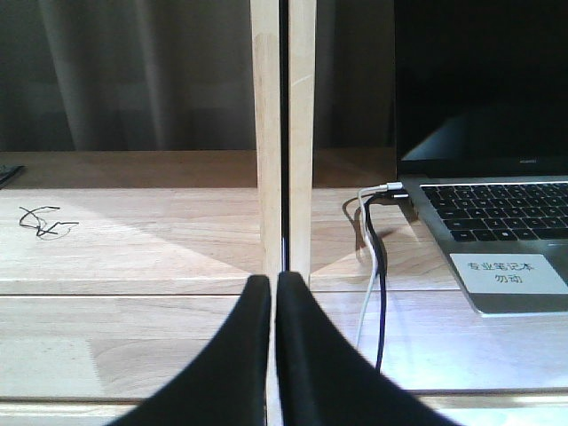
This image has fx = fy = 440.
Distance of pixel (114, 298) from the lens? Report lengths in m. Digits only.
0.391
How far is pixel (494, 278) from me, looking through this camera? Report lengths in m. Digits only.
0.360
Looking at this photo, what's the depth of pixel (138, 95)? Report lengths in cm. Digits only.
71.1
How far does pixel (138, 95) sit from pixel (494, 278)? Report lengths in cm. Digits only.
57.8
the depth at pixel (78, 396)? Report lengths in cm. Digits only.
45.7
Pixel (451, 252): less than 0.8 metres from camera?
Yes
